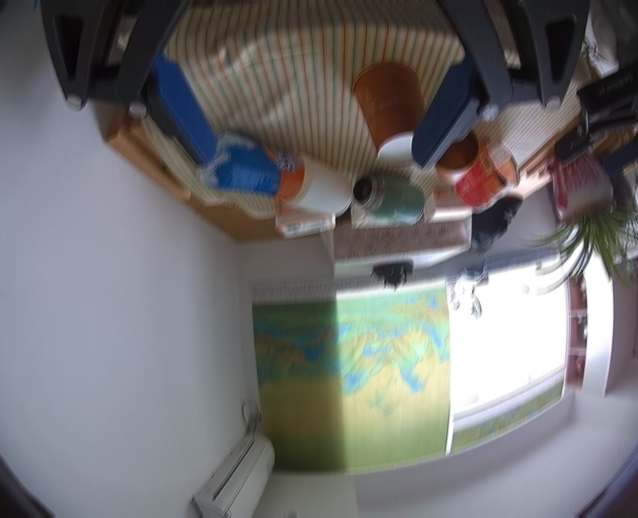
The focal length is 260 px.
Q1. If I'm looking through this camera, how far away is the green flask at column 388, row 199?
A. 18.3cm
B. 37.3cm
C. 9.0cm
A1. B.

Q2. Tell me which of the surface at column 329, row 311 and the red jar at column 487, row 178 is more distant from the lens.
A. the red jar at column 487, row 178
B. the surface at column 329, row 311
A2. B.

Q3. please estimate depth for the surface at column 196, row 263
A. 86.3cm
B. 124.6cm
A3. B.

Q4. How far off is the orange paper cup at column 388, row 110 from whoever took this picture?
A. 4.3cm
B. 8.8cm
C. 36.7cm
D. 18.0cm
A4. D.

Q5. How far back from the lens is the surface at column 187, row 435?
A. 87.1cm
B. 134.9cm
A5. A.

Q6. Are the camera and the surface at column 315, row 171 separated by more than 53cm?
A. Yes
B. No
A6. B.

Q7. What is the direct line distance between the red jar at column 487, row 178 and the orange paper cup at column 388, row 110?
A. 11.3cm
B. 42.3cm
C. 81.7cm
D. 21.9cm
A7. D.

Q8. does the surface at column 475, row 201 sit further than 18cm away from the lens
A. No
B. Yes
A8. B.

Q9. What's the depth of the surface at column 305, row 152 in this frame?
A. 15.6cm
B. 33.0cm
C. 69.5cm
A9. B.

